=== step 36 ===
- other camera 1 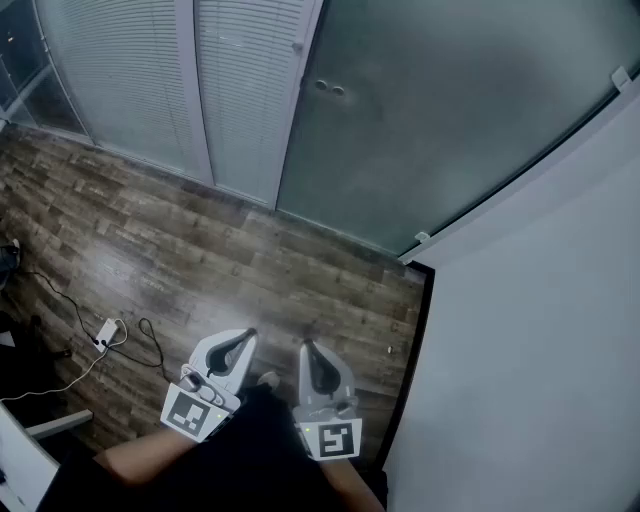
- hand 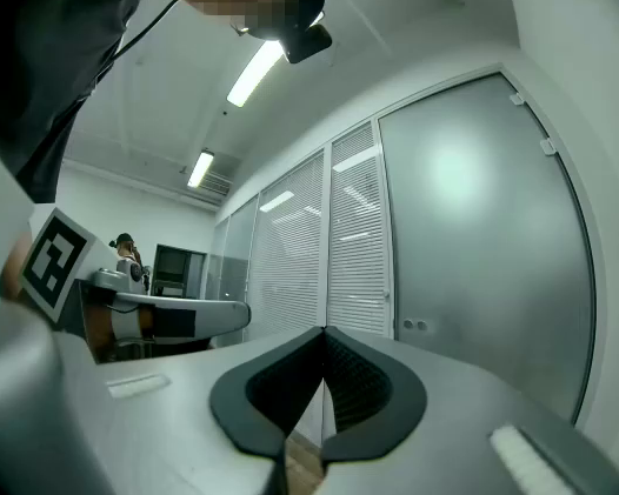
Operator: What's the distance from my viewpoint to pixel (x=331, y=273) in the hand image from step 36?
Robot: roughly 106.8 centimetres
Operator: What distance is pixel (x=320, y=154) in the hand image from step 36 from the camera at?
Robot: roughly 142.7 centimetres
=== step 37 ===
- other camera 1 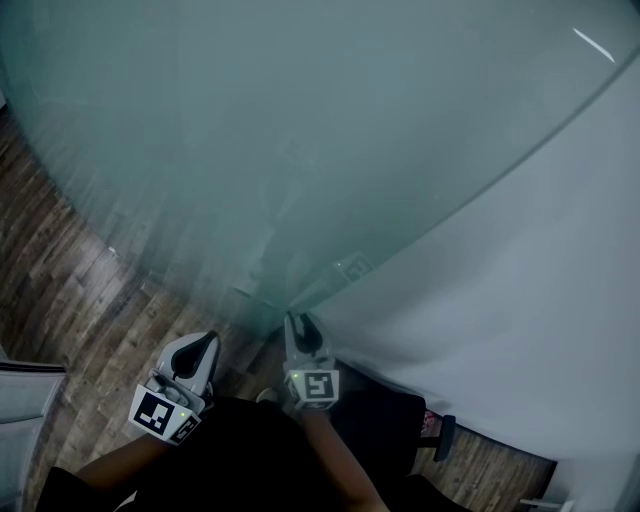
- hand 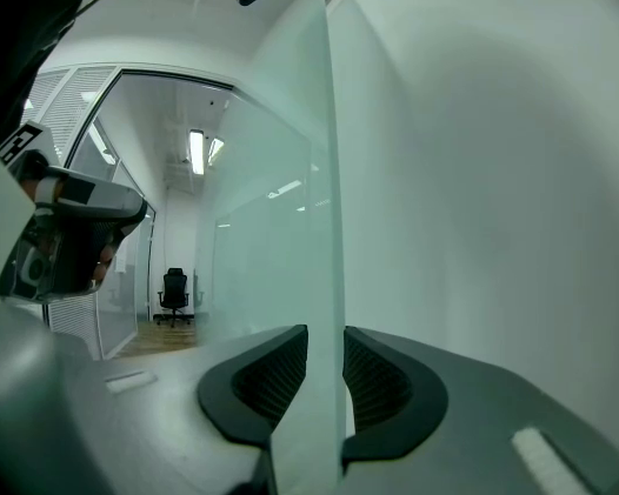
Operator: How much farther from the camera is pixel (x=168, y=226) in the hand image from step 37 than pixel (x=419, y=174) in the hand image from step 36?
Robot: 275.0 centimetres
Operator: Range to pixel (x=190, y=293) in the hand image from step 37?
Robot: roughly 348.3 centimetres
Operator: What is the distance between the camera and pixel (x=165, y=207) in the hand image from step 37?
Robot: roughly 354.1 centimetres
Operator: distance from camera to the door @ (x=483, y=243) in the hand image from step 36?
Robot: roughly 52.0 centimetres
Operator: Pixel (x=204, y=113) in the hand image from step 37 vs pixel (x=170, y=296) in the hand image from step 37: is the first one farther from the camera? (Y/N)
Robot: N
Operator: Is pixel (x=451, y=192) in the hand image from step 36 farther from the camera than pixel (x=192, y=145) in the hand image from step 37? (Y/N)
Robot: N
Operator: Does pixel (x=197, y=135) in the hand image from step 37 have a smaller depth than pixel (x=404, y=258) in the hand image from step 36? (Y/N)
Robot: N
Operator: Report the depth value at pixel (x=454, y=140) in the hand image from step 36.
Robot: roughly 64.7 centimetres
